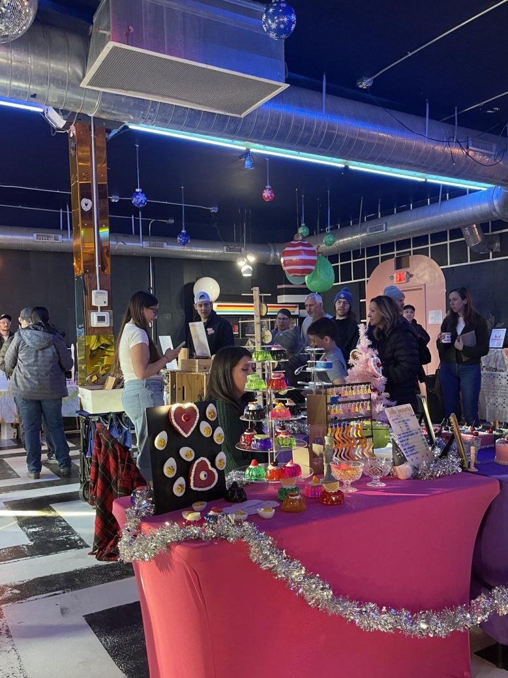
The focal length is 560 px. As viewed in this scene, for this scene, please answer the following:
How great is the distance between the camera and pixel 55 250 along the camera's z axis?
1004cm

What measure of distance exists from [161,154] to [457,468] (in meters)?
6.14

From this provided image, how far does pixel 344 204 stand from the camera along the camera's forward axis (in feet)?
33.1

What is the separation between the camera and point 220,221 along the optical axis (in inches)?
444

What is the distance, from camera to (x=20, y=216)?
10150 millimetres

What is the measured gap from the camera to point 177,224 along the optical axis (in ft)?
37.3

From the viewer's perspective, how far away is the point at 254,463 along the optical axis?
6.76ft

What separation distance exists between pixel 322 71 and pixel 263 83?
5.22 ft

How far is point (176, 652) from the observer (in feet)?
4.99

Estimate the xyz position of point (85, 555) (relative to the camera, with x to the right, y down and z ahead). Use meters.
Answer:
(-1.01, 1.29, 3.28)

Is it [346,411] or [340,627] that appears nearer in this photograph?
[340,627]

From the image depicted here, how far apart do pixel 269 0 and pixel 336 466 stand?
143 inches

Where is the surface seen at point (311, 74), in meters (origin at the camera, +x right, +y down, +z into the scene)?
(0.54, -2.48, 5.26)

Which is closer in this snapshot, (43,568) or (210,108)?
(43,568)

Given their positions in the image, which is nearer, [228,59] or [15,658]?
[15,658]

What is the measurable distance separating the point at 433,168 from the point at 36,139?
4.50m

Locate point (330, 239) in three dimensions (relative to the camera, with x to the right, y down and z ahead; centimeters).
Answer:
(139, -180, 1016)

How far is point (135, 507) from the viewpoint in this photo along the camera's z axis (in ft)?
5.55

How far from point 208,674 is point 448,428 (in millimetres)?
1754

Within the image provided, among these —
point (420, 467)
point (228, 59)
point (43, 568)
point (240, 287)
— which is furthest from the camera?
point (240, 287)

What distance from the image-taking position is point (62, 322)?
36.6ft

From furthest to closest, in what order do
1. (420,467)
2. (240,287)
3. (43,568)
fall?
(240,287), (43,568), (420,467)

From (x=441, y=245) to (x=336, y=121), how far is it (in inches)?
234
